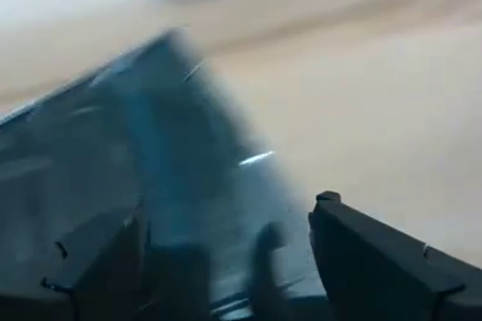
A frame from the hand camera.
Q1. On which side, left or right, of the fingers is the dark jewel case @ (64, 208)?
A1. Left

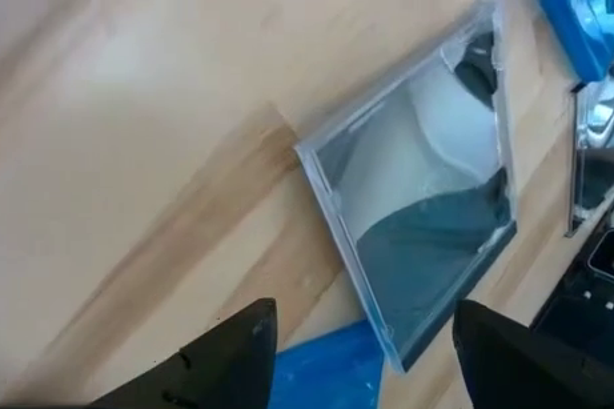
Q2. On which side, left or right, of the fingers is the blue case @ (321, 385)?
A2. Left

